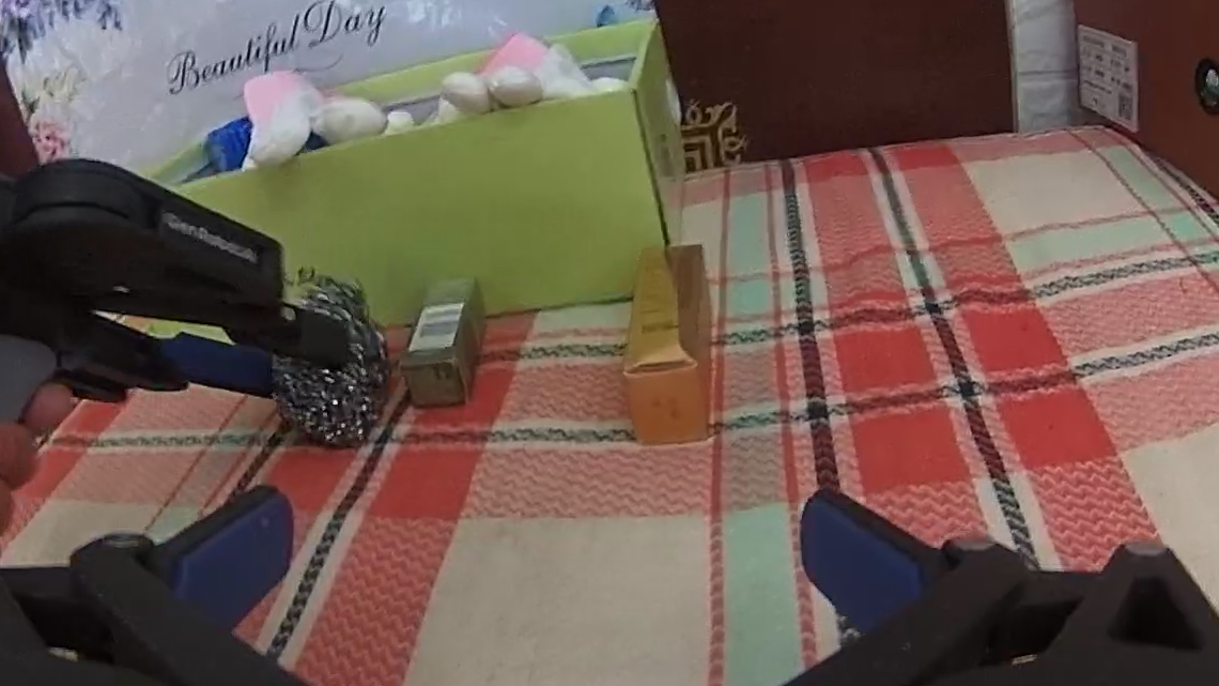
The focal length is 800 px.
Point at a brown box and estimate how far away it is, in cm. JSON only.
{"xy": [668, 337], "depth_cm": 24.8}
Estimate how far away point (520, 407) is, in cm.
28.4
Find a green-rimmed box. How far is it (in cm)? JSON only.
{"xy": [538, 202], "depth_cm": 31.2}
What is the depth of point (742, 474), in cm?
22.7
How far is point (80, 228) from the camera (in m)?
0.168
